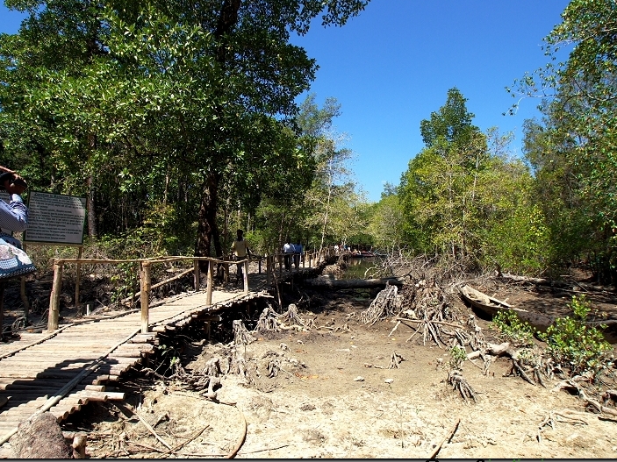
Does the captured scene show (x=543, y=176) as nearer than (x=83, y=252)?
No

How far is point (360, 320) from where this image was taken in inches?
440

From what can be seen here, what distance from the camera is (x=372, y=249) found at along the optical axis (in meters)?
54.4

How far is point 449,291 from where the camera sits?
490 inches

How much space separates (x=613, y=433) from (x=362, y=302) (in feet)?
33.6

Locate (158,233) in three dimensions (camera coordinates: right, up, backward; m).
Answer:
(-3.58, -0.06, -9.87)

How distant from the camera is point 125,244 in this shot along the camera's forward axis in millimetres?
10138

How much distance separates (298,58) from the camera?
9.83 meters

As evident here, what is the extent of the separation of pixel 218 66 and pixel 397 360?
6.63 m

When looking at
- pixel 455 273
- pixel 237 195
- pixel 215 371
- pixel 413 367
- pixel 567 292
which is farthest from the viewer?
pixel 455 273

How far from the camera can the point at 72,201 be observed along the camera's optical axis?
657 cm

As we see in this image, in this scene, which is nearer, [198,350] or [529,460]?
[529,460]

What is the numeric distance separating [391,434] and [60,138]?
7967 millimetres

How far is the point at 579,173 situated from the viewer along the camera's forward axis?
8.13 meters

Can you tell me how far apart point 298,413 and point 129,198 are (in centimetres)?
1391

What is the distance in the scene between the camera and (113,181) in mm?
10934

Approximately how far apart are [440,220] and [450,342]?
9.96m

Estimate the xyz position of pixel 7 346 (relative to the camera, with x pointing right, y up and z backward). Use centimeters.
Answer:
(-363, -139, -503)

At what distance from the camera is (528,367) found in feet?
22.0

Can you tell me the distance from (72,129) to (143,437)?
21.7ft

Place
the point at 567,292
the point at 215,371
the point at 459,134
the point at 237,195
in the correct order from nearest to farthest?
1. the point at 215,371
2. the point at 237,195
3. the point at 567,292
4. the point at 459,134

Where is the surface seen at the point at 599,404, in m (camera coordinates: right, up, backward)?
(3.64, -2.17, -5.14)
